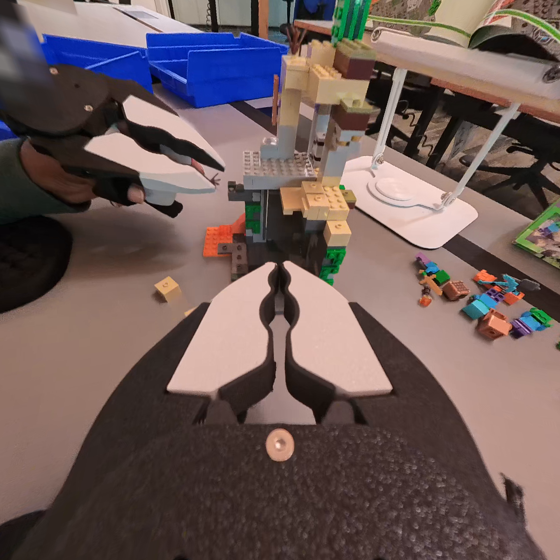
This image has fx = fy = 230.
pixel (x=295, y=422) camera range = 7 inches
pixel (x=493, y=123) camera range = 47 inches
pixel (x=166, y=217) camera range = 12 inches
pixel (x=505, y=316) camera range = 9 inches
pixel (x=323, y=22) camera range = 69 inches
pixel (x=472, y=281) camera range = 11 inches
